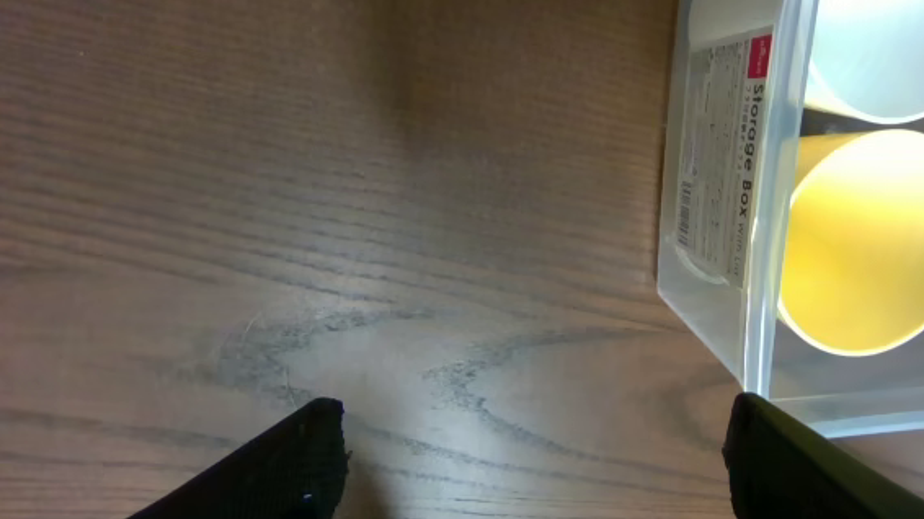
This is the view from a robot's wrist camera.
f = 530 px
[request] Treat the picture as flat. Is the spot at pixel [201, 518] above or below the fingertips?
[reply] In the picture, the spot at pixel [201, 518] is below the fingertips.
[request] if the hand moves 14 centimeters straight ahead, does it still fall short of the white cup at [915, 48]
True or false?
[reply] false
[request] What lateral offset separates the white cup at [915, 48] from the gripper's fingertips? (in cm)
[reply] Compared with the fingertips, the white cup at [915, 48] sits off to the side by 12.2 centimeters right.
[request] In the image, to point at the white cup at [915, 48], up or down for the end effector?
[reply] Judging by the wrist camera, the tool tip reaches alignment with the white cup at [915, 48] by moving up.
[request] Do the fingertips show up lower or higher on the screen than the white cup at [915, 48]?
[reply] In the image, the fingertips appear lower than the white cup at [915, 48].
